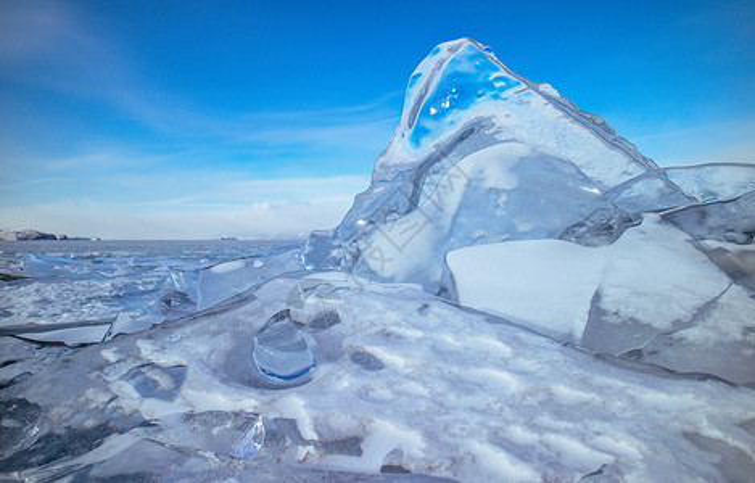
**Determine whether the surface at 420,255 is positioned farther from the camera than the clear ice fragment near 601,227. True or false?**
True

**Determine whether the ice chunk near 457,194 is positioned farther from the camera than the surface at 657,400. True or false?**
True

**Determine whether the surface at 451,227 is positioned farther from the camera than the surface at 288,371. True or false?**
True

